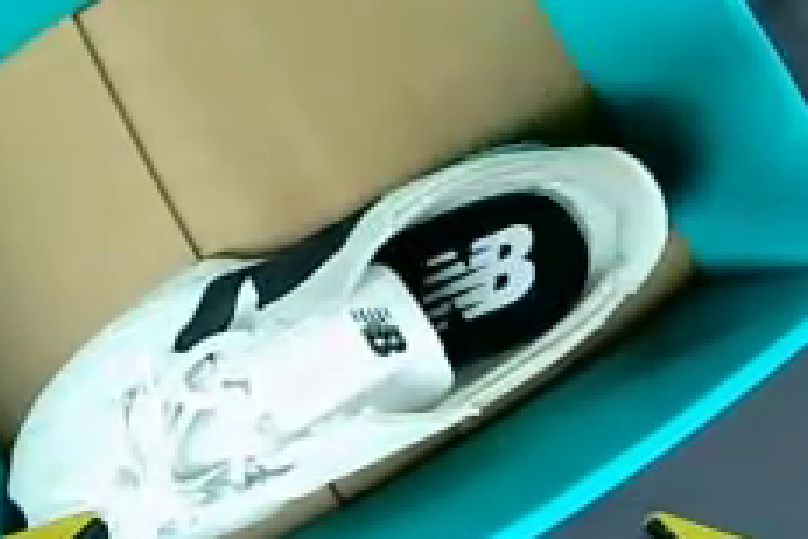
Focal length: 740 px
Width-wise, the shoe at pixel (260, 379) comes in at 8.5 cm.
